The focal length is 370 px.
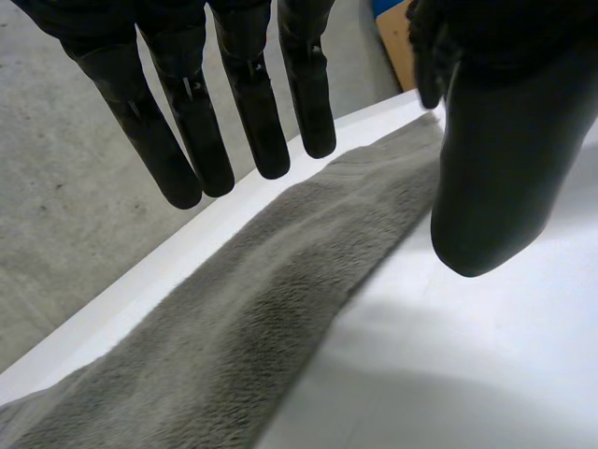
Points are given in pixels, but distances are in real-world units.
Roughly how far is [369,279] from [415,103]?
1.392 ft

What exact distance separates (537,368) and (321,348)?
0.100 meters

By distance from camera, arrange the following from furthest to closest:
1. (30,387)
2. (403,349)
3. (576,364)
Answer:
(30,387) > (403,349) > (576,364)

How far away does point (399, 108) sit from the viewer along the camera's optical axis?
588mm

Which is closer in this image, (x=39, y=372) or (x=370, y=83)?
(x=39, y=372)

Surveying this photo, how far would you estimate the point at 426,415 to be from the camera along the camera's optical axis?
138mm

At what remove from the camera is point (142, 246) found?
0.629 metres

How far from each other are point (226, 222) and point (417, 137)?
0.951 feet

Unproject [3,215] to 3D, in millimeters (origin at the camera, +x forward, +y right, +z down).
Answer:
(504, -411, -17)

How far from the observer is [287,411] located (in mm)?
174

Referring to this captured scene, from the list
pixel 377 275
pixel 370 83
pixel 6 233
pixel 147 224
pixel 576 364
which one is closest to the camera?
pixel 576 364

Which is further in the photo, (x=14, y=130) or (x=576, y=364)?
(x=14, y=130)

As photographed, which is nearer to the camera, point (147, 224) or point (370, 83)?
point (147, 224)

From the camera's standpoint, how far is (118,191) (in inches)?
24.02

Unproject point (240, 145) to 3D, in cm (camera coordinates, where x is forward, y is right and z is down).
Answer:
(79.2, -12.8, -17.7)

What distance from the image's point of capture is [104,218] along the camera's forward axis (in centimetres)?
59.2

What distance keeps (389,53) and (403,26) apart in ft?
0.340

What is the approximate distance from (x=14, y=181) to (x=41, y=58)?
192mm

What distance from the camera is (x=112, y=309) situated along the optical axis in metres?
0.473

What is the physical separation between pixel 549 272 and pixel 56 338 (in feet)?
1.856

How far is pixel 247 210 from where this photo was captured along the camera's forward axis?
539mm

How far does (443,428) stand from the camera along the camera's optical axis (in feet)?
0.427

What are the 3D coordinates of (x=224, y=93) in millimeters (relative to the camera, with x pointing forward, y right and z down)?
(776, -159, -285)
